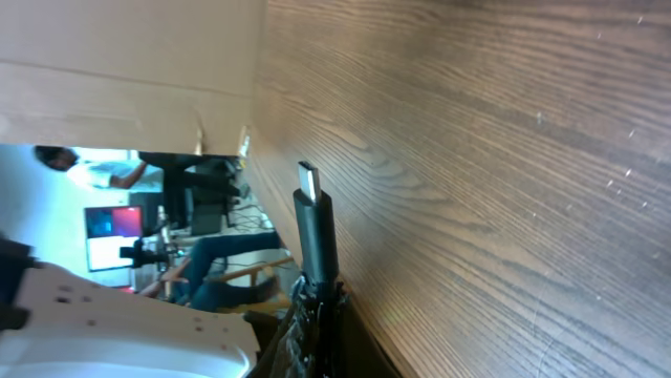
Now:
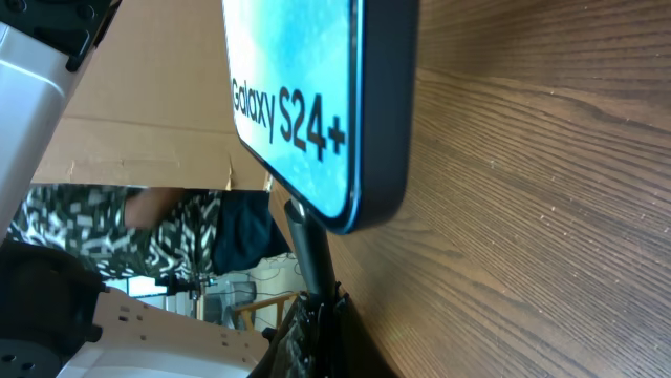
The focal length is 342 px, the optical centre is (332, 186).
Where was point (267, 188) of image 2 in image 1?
[242, 153]
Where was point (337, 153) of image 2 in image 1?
moved
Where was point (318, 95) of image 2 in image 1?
moved
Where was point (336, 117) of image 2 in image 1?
moved
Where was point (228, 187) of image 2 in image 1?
[197, 151]
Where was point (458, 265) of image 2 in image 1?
[484, 240]
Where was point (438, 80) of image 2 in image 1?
[466, 15]
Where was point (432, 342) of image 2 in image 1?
[445, 327]
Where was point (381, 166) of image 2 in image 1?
moved
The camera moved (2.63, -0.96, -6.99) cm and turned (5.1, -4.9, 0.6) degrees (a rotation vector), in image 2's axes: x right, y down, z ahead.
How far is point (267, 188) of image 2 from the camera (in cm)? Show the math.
In image 1: (242, 153)
Lens distortion: small
Without the rotation = (242, 153) rotated by (-5.1, 4.9, -0.6) degrees = (273, 185)
Shift in x = 273 − 267 = 6 px, too small to triangulate
Depth by eye ≈ 92.5 cm
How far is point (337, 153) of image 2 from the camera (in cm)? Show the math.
In image 1: it moved, so can't triangulate
Depth by eye ≈ 4.1 cm
